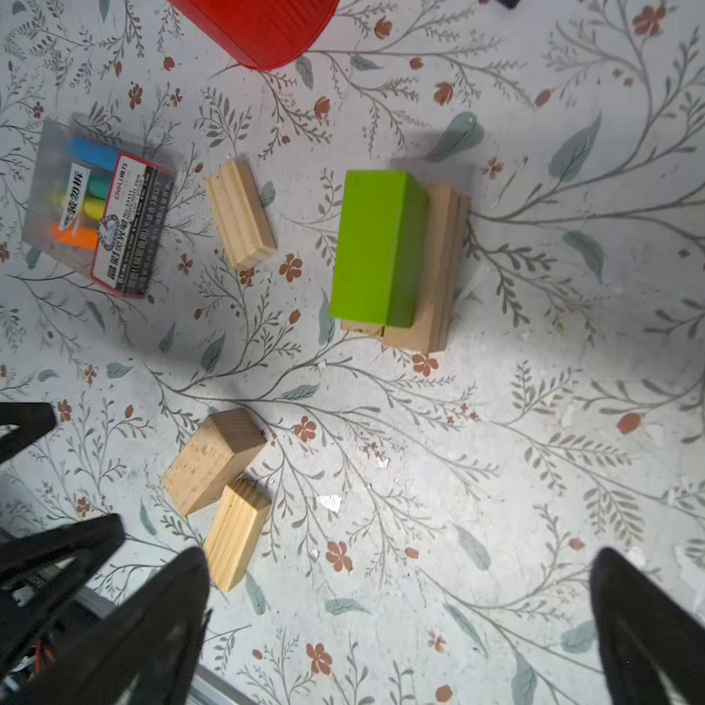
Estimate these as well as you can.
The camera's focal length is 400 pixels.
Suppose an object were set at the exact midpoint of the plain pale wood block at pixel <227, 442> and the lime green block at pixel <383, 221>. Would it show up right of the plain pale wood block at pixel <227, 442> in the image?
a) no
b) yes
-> b
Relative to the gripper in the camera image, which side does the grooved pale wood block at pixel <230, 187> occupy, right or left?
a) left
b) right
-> a
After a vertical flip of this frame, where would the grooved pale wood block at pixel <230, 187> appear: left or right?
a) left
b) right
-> a
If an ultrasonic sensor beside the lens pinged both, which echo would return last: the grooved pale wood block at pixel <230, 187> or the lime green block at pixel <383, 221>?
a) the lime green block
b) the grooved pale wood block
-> b
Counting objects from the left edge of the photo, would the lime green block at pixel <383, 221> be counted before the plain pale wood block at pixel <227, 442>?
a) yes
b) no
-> b
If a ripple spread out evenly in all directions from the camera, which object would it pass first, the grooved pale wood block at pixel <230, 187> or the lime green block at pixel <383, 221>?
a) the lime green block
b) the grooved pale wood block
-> a
